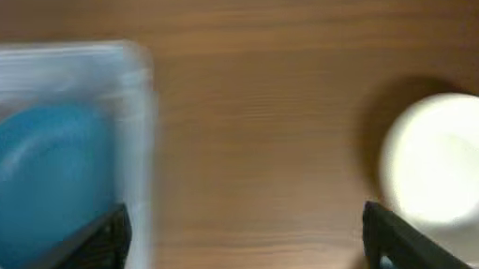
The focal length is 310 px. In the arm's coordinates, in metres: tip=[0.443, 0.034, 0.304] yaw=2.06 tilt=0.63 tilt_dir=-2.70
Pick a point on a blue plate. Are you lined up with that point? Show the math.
Blue plate: at (39, 176)
Going straight down, the gripper lands at: (234, 184)
Gap right in the picture ~ -0.247 m
Gap up in the picture ~ 0.008 m
Picture right, in the arm's axes = (cos(yaw), sin(yaw)) = (cos(2.06), sin(2.06)) = (-0.470, 0.883)
Picture up, in the arm's axes = (-sin(yaw), cos(yaw)) = (-0.883, -0.470)
Move = gap right * picture right + gap up * picture up = -0.247 * (-0.470, 0.883) + 0.008 * (-0.883, -0.470) = (0.109, -0.222) m
New position = tip + move = (0.443, 0.034) + (0.109, -0.222) = (0.552, -0.188) m
Length of the move = sqrt(0.109**2 + (-0.222)**2) = 0.247 m
Lined up (within 0.02 m)? 0.247 >= 0.02, so no
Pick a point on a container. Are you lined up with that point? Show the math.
Container: at (2, 78)
Going straight down, the gripper lands at: (234, 184)
Gap right in the picture ~ -0.292 m
Gap up in the picture ~ 0.129 m
Picture right, in the arm's axes = (cos(yaw), sin(yaw)) = (cos(2.06), sin(2.06)) = (-0.470, 0.883)
Picture up, in the arm's axes = (-sin(yaw), cos(yaw)) = (-0.883, -0.470)
Move = gap right * picture right + gap up * picture up = -0.292 * (-0.470, 0.883) + 0.129 * (-0.883, -0.470) = (0.023, -0.318) m
New position = tip + move = (0.443, 0.034) + (0.023, -0.318) = (0.466, -0.284) m
Length of the move = sqrt(0.023**2 + (-0.318)**2) = 0.319 m
Lined up (within 0.02 m)? 0.319 >= 0.02, so no
